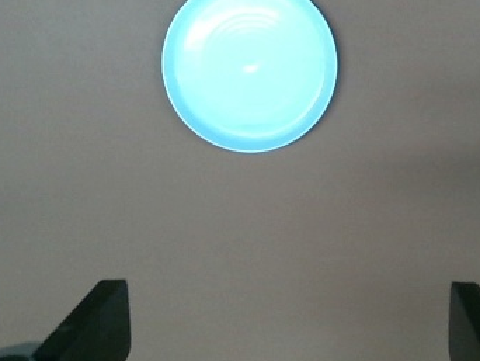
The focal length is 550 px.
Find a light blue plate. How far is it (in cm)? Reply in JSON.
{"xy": [249, 51], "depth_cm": 58.3}
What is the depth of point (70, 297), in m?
0.623
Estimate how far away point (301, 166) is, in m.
0.599
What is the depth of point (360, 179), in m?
0.597
